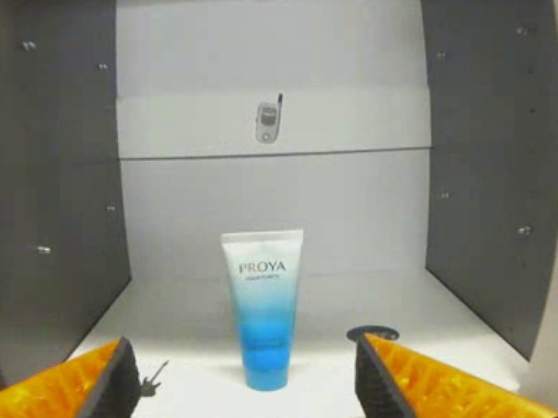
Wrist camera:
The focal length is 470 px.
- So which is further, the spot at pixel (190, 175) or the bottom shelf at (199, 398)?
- the spot at pixel (190, 175)
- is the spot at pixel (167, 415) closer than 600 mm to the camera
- yes
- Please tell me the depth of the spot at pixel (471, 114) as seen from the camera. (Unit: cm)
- 38.9 cm
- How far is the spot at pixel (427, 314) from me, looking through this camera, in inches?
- 16.3 in
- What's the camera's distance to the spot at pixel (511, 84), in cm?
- 30.7 cm
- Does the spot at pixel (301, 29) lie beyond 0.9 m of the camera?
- no
